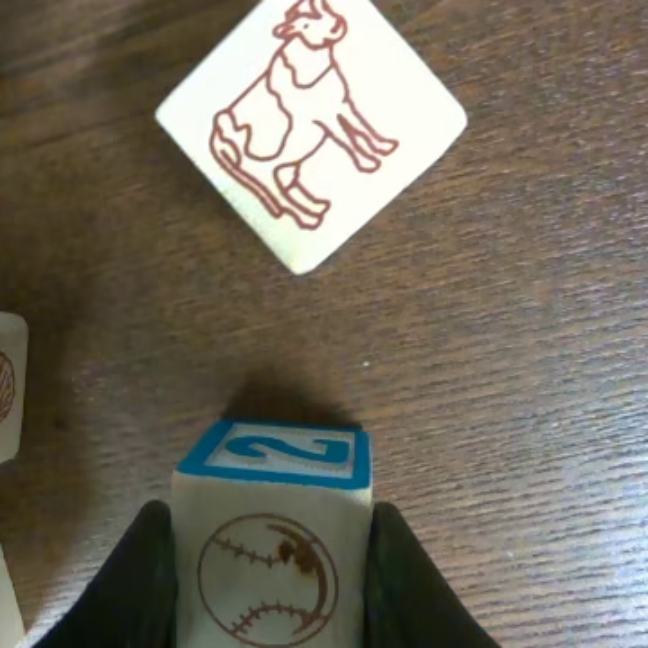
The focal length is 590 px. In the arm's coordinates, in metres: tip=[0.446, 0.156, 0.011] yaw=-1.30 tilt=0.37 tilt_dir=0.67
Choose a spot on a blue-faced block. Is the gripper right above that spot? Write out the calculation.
Blue-faced block: pixel (270, 497)
Spot straight below the gripper: (267, 536)
Error right in the picture ≈ 0.003 m
Error up in the picture ≈ 0.013 m
Picture right, in the arm's axes = (cos(yaw), sin(yaw)) = (cos(-1.30), sin(-1.30)) = (0.267, -0.964)
Picture up, in the arm's axes = (-sin(yaw), cos(yaw)) = (0.964, 0.267)
Move = error right × picture right + error up × picture up = 0.003 × (0.267, -0.964) + 0.013 × (0.964, 0.267) = (0.013, 0.001) m
New position = tip + move = (0.446, 0.156) + (0.013, 0.001) = (0.459, 0.157) m
Distance to move = √(0.013² + 0.001²) = 0.013 m
Lined up (within 0.02 m)? 0.013 < 0.02, so yes
